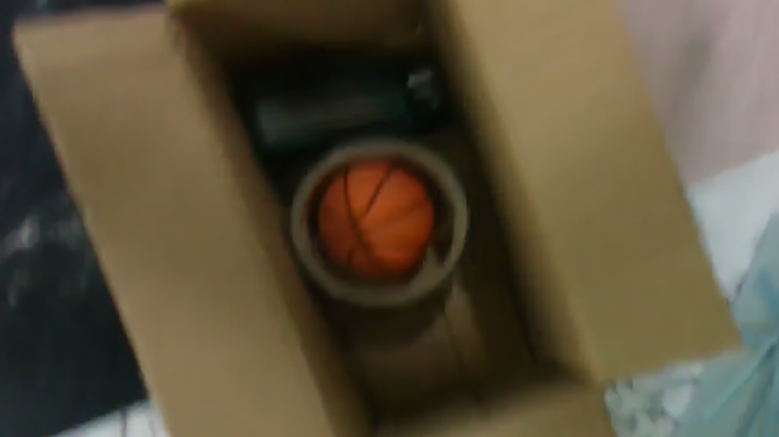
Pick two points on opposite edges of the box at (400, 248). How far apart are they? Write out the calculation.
Actual span ≈ 19.9 cm
Edges: (134, 346), (666, 152)
Span in pixels = √((666 - 134)² + (346 - 152)²) = 566 px
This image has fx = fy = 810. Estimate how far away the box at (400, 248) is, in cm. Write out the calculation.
Distance from the camera = focal length × actual span / span in pixels = 810 × 19.9 / 566 = 28.5 cm
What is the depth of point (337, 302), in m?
0.439
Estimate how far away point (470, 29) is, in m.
0.292
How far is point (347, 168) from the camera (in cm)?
37.3
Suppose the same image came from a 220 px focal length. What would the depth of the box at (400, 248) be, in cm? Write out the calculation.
Distance from the camera = focal length × actual span / span in pixels = 220 × 19.9 / 566 = 7.7 cm
